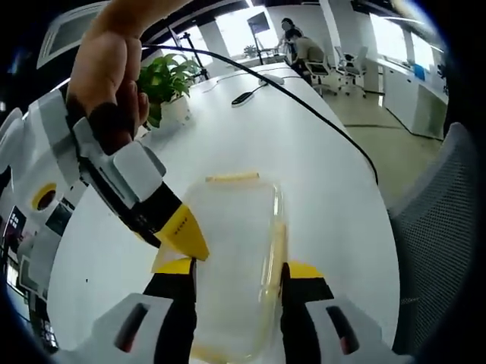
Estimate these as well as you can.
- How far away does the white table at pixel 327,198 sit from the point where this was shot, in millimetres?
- about 204 millimetres
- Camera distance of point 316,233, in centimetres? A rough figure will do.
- about 18 centimetres
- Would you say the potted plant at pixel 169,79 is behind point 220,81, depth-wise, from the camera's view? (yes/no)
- no
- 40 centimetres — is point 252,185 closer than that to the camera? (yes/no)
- yes
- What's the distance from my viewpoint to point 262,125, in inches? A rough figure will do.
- about 15 inches
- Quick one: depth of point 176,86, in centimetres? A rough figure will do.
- about 44 centimetres
